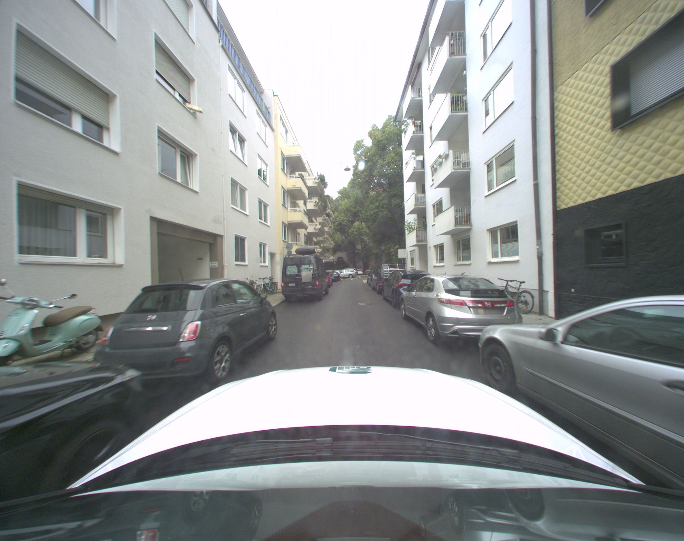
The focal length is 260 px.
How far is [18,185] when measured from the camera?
4.51m

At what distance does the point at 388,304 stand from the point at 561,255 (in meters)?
6.08

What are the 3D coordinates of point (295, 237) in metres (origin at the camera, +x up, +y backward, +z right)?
(3.05, -25.14, -5.07)

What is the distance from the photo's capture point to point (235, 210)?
12936mm

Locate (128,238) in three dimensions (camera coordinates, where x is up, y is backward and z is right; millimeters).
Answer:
(770, -6645, -5675)

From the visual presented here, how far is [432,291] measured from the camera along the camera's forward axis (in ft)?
18.8

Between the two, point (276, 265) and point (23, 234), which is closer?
point (23, 234)

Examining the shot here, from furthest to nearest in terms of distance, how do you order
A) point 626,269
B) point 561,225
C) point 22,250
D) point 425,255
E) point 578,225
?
1. point 425,255
2. point 561,225
3. point 578,225
4. point 626,269
5. point 22,250

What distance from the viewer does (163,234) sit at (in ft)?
27.6

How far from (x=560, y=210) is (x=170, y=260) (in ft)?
46.7

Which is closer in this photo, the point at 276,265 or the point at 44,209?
the point at 44,209

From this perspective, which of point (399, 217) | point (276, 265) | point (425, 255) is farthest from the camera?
point (399, 217)

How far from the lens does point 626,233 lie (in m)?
5.27

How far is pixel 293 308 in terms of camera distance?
10837 millimetres

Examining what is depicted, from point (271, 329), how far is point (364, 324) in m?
2.55

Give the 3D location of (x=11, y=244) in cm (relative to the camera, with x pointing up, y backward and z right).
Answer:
(41, -439, -576)

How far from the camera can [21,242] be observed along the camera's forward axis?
4540mm

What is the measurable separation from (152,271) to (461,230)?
1274 centimetres

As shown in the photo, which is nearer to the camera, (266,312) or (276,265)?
(266,312)

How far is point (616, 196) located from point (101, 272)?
38.0 feet

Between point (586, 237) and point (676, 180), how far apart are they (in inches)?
74.4

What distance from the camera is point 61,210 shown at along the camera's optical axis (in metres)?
5.68

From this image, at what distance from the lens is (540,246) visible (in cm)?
756
